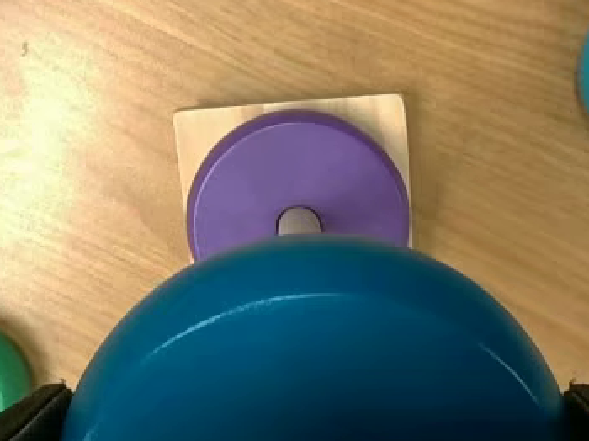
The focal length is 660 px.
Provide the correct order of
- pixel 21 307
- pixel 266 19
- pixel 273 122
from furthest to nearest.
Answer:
pixel 21 307 > pixel 266 19 > pixel 273 122

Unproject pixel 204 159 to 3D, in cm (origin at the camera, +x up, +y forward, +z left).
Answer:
(2.1, 22.6, 3.1)

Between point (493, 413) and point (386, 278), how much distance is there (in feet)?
0.067

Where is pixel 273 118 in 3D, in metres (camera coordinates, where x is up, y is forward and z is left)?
(0.035, 0.221, 0.007)

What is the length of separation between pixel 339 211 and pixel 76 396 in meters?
0.149

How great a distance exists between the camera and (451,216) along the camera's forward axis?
26.5 centimetres

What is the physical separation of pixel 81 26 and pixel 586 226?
0.217 metres

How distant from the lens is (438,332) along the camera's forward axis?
0.075m

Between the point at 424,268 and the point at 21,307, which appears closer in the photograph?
the point at 424,268

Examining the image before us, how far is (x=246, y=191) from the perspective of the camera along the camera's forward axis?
0.220m

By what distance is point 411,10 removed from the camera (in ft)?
0.811

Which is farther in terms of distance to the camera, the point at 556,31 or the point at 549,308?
the point at 549,308

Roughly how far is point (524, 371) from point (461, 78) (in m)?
0.194

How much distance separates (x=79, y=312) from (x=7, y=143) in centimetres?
7.3

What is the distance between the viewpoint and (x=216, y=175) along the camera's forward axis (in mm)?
218

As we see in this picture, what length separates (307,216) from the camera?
0.214 m

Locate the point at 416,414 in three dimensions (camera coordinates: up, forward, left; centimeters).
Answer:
(-2.2, 7.6, -1.4)

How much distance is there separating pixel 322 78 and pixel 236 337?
19.1cm

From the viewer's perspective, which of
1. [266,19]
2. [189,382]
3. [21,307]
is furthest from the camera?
[21,307]

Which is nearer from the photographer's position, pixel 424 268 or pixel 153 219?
pixel 424 268

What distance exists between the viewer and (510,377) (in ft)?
0.252

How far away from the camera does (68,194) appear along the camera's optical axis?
0.261m

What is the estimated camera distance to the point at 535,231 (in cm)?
26.7
